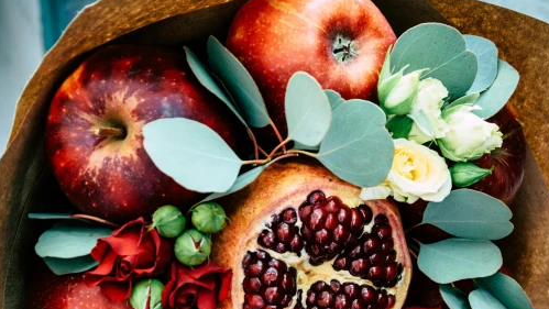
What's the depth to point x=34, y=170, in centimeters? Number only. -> 38.6
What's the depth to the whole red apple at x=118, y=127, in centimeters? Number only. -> 38.2
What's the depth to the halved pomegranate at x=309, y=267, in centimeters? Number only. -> 39.0
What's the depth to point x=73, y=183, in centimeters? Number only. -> 37.7
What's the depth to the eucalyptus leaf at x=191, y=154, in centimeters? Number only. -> 35.4
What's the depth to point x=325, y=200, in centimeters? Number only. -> 38.0
